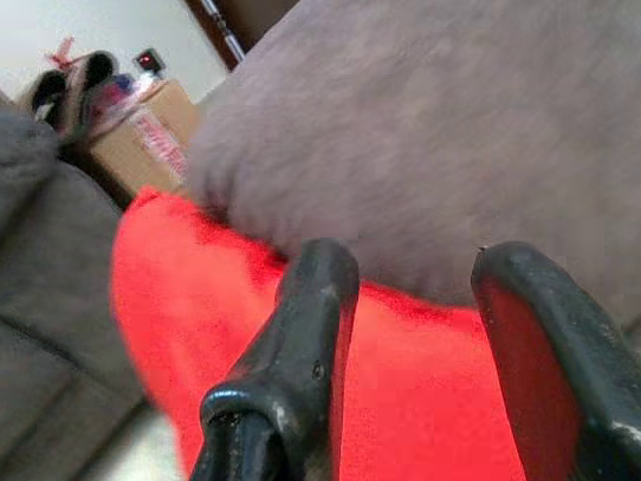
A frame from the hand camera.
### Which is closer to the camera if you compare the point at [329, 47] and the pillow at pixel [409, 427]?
pillow at pixel [409, 427]

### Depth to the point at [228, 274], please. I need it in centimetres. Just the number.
24.0

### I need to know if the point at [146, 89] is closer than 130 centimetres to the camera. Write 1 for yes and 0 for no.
1

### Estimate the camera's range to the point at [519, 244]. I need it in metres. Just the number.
0.094

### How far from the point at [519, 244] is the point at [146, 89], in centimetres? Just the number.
96.5

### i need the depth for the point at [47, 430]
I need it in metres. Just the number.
0.779

